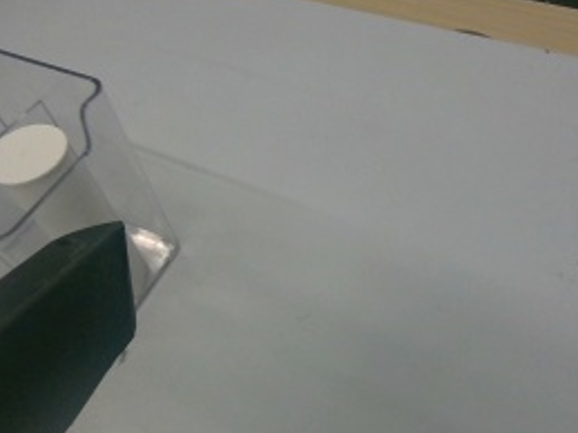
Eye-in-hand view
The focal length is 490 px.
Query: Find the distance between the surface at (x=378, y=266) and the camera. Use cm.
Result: Around 23.1 cm.
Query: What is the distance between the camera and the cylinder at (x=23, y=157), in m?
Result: Its depth is about 0.175 m.
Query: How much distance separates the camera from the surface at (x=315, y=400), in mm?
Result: Maybe 200 mm.
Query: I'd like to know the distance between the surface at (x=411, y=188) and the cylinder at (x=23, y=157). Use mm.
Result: Roughly 178 mm in a straight line.
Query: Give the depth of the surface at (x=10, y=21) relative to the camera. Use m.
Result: Roughly 0.386 m from the viewpoint.
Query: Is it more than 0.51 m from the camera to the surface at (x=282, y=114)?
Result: no
